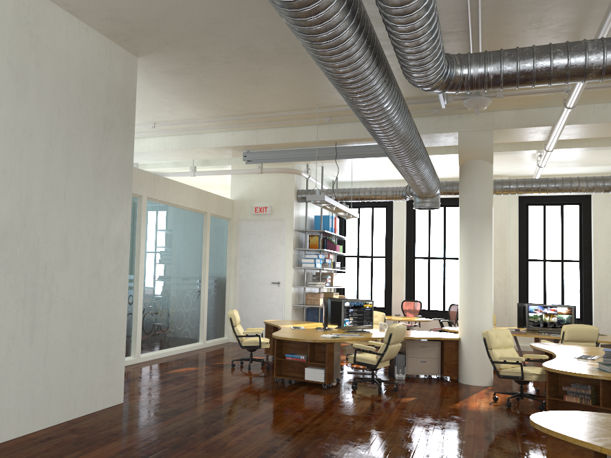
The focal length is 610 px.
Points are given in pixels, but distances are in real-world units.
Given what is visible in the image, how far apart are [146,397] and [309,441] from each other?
8.42 ft

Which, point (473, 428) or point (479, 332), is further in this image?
point (479, 332)

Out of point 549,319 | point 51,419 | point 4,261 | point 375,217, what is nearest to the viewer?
point 4,261

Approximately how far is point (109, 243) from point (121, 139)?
1.33m

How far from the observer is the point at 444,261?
17.8 metres

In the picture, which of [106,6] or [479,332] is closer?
[106,6]

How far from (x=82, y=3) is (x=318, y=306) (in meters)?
9.93

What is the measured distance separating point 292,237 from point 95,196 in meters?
8.25

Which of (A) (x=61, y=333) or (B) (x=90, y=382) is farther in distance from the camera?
(B) (x=90, y=382)

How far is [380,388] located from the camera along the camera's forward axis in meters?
9.26

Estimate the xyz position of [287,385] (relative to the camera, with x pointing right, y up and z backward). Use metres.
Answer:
(-0.28, -2.39, -9.44)

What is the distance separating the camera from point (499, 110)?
10617 millimetres

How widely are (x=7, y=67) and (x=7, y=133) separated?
2.04 feet

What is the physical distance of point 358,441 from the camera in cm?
650

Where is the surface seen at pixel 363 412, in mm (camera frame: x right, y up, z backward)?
(697, -2288, -7887)

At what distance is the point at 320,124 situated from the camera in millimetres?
11370

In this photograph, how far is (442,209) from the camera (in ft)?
79.8

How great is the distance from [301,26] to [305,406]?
527 centimetres

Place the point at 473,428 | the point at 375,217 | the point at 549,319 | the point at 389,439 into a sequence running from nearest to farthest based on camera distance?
the point at 389,439 → the point at 473,428 → the point at 549,319 → the point at 375,217

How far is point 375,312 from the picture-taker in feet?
42.4

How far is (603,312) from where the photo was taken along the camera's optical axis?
1646 cm

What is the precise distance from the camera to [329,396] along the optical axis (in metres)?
8.80

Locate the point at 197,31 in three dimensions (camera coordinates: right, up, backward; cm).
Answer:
(-123, 228, -693)
